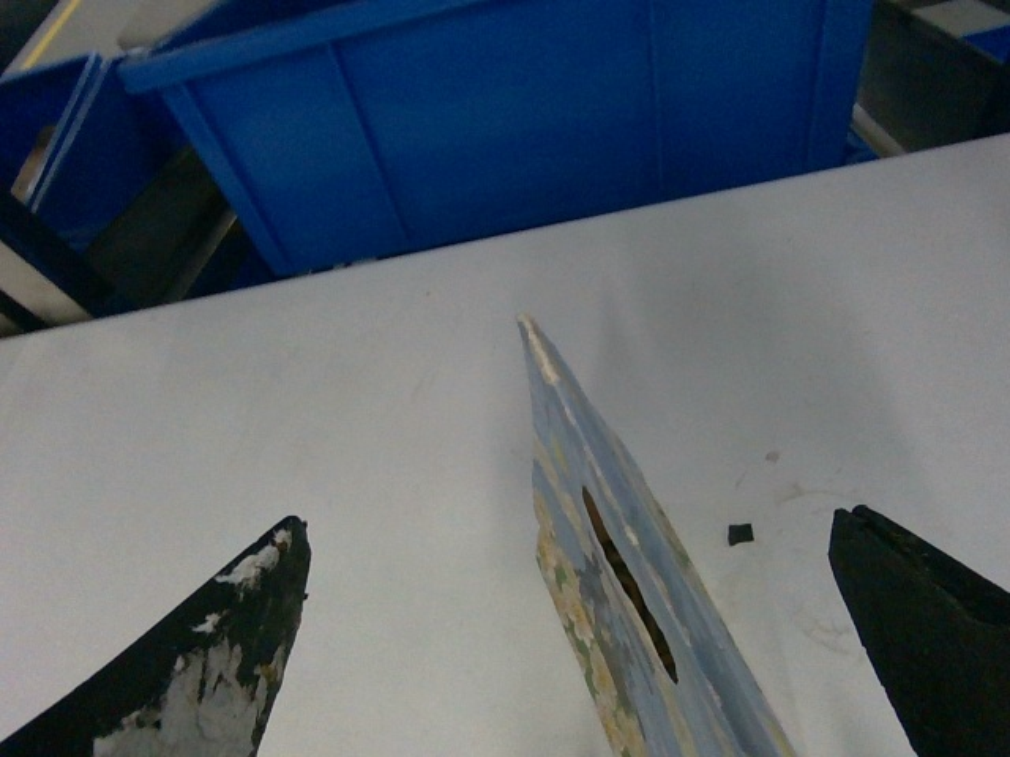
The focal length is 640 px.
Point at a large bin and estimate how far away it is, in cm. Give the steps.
Pixel: (366, 126)
Endpoints: (188, 137), (845, 137)
Apparent size = 845 - 188 = 657 px
Actual size ≈ 44.5 cm
Depth = focal length · actual size / apparent size = 640 · 44.5 / 657 = 43.3 cm
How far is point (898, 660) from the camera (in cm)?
8.8
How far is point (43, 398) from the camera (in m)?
0.425
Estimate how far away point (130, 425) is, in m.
0.394
